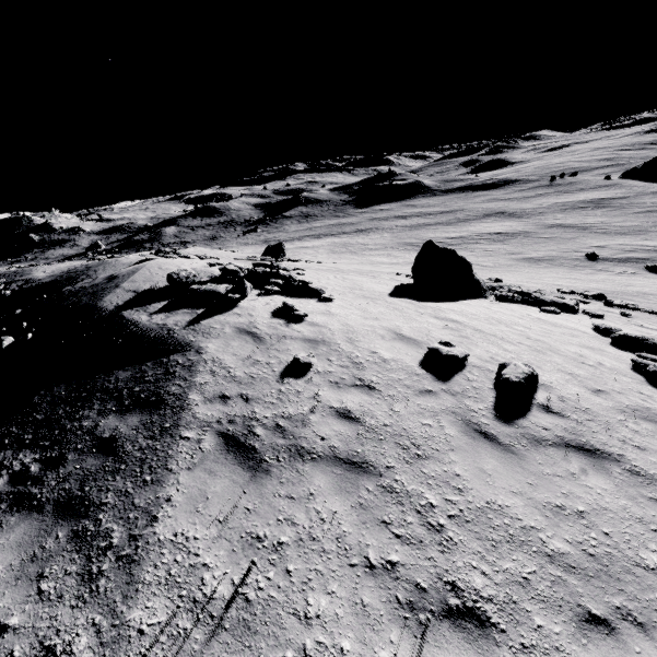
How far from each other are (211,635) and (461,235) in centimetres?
6148

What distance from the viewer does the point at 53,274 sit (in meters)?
29.5

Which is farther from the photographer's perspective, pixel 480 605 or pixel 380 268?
pixel 380 268

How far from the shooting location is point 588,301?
18.9 metres

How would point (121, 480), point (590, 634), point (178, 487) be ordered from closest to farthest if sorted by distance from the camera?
point (590, 634), point (178, 487), point (121, 480)

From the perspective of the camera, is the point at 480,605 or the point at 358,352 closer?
the point at 480,605

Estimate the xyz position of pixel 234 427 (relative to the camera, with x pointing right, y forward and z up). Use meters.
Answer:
(-1.62, 5.96, -1.71)

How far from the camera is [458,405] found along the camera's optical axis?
7.08m

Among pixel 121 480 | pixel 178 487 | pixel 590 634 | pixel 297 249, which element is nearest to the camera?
pixel 590 634

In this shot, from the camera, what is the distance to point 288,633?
3.48 meters

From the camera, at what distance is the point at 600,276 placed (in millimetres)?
30157

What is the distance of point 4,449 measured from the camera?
616 centimetres

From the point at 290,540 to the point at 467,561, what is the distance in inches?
84.8

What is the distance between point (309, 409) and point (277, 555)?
8.80ft

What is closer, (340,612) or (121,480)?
(340,612)

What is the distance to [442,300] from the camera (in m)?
14.8

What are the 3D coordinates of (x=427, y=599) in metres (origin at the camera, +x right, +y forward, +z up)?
(1.08, 3.85, -2.97)

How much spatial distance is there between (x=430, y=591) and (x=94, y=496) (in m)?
4.64

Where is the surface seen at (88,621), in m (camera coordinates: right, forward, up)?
(-2.47, 3.53, -3.01)

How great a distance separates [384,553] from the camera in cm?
425

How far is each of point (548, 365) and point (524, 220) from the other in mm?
65518

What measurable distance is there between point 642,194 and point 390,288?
83322mm

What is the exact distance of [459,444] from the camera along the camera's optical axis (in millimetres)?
6032
